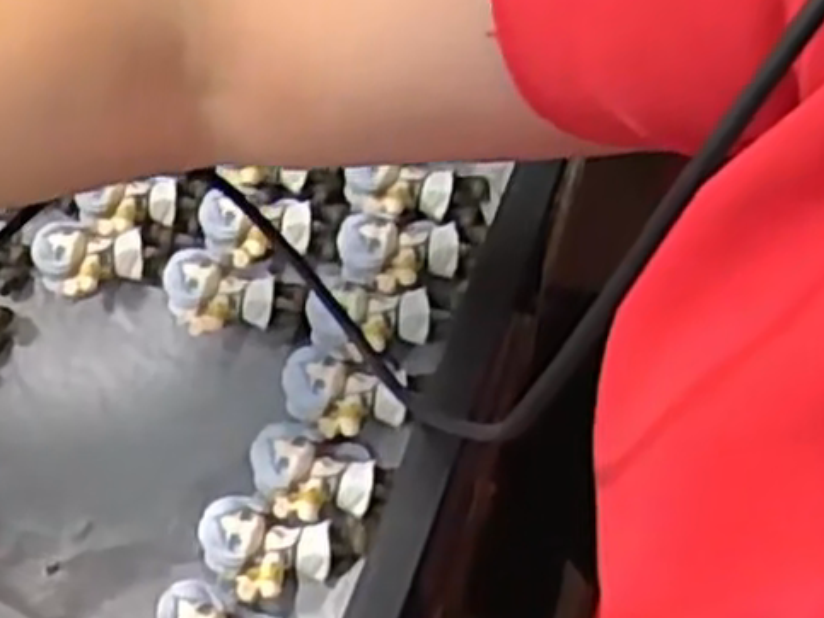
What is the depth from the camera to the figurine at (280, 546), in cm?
46.3
